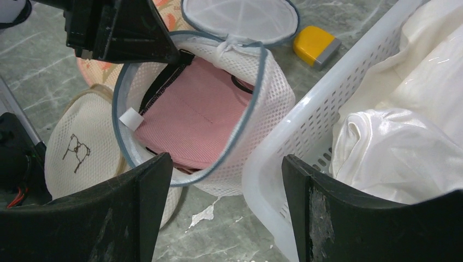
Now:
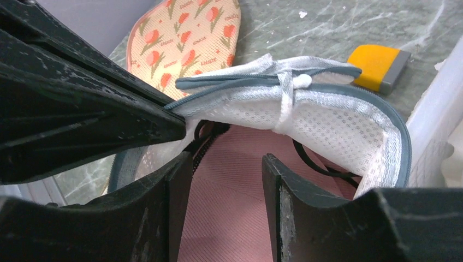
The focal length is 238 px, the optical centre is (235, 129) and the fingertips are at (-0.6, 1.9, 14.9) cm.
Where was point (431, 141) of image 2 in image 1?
[319, 105]
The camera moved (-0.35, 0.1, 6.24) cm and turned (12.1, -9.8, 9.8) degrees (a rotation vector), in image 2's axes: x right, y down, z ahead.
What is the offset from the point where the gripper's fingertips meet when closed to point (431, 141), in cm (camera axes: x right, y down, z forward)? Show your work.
In image 1: (319, 105)
Lens distortion: small
Corrected for the turn = (319, 105) rotated by (-12.1, 9.8, -9.8) degrees = (366, 137)
Parallax in x = 366 − 431 = -65 px
Pixels from centre = 366 − 235 = 131 px
Depth = (focal length × move right − pixels from centre × move ahead) ÷ parallax = (238 × (-0.35) − 131 × 6.24) ÷ (-65) = (-83.3 − 817.44) ÷ (-65) = -900.74 ÷ (-65) = 13.9 cm
Right of the camera = (x − centre x) × depth ÷ focal length = (431 − 235) × 13.9 ÷ 238 = 11.4 cm
Down from the camera = (y − centre y) × depth ÷ focal length = (141 − 129) × 13.9 ÷ 238 = 0.7 cm
Offset = (right, down, depth) − fingertips = (11.4, 0.7, 13.9) − (-0.6, 1.9, 14.9) = (12.0, -1.2, -1.0) cm
Between the fingers? no
